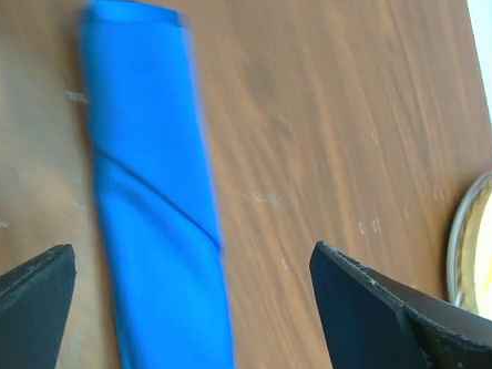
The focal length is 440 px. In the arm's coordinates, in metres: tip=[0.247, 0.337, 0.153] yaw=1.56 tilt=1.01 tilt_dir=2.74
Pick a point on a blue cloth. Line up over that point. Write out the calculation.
Blue cloth: pixel (154, 193)
Where the gripper would land: (75, 233)
Gap right in the image ≈ 0.043 m
Gap up in the image ≈ 0.024 m
Image right, in the arm's axes = (cos(yaw), sin(yaw)) = (cos(1.56), sin(1.56)) = (0.011, 1.000)
Image up, in the arm's axes = (-sin(yaw), cos(yaw)) = (-1.000, 0.011)
Move = gap right × image right + gap up × image up = 0.043 × (0.011, 1.000) + 0.024 × (-1.000, 0.011) = (-0.024, 0.043) m
New position = tip + move = (0.247, 0.337) + (-0.024, 0.043) = (0.223, 0.380) m
Distance to move = √((-0.024)² + 0.043²) = 0.049 m
Lined up already (within 0.02 m)? 0.049 ≥ 0.02, so no
